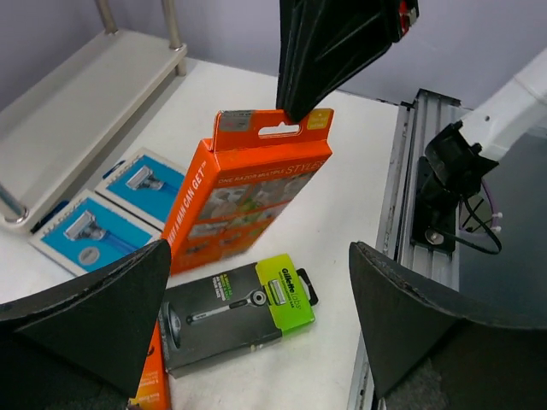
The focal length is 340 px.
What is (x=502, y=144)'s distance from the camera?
43.3 cm

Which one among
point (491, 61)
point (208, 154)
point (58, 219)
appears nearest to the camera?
point (208, 154)

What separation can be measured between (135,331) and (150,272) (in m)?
0.02

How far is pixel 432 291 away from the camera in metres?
0.09

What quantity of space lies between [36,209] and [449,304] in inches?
21.20

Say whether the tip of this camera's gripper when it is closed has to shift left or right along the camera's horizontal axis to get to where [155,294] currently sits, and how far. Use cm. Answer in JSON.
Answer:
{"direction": "left", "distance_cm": 4.0}

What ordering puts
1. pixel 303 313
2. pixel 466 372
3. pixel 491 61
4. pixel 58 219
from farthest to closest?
pixel 491 61 > pixel 58 219 > pixel 303 313 > pixel 466 372

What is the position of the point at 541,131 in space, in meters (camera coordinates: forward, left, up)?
(0.684, -0.555, 0.160)

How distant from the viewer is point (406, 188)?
604mm

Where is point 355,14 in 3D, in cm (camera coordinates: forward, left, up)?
(19.6, -4.9, 11.5)

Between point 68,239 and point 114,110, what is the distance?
0.25m

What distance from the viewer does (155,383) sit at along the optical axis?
0.39 meters

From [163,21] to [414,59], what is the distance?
60.6cm

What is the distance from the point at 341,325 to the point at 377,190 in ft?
0.84

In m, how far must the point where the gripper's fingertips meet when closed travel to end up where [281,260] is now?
0.31

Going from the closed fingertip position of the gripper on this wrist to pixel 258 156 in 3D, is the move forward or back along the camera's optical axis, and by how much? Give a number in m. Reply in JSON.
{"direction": "forward", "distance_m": 0.059}

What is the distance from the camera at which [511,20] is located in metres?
0.60

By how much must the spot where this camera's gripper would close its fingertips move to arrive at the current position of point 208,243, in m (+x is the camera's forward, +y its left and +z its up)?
(0.128, 0.047, -0.012)

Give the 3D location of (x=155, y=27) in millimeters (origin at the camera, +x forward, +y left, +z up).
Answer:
(854, 299, 465)

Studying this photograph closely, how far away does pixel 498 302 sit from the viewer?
0.49m

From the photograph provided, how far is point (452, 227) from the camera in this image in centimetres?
54.8

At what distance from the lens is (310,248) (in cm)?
52.5

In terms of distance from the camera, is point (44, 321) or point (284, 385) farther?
point (284, 385)

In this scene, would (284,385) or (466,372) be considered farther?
(284,385)

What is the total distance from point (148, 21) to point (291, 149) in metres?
0.83

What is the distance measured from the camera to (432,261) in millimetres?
521

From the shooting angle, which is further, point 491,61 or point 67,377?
point 491,61
